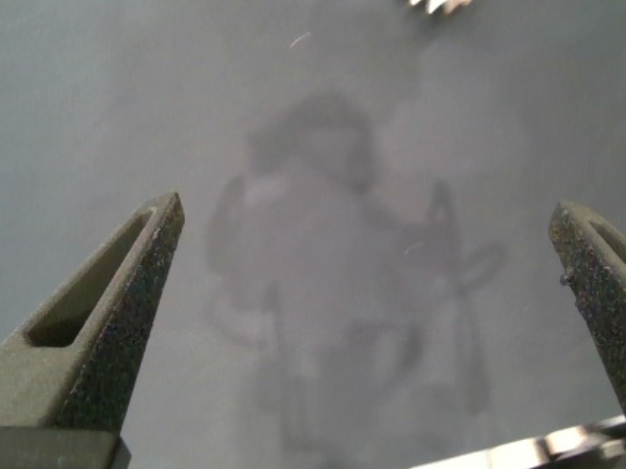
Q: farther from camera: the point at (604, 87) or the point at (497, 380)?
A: the point at (497, 380)
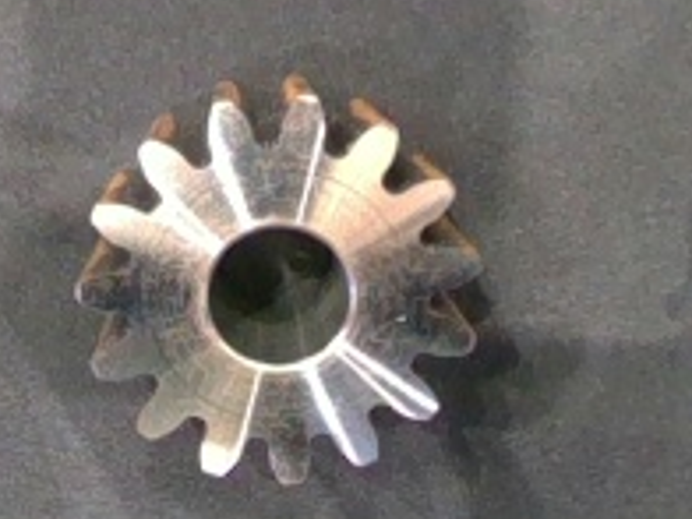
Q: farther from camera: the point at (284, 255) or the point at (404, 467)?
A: the point at (404, 467)
